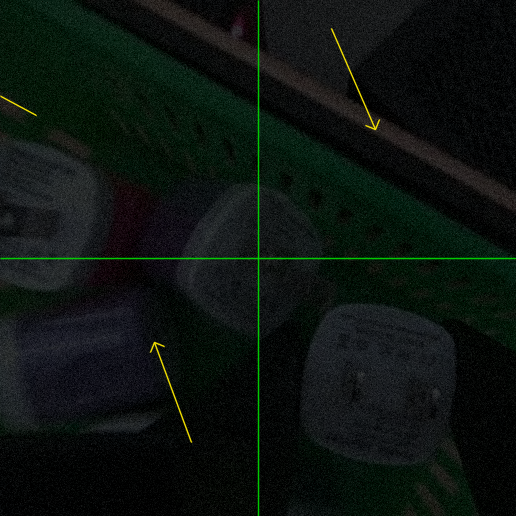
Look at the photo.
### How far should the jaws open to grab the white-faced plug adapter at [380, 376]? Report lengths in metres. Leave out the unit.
0.029

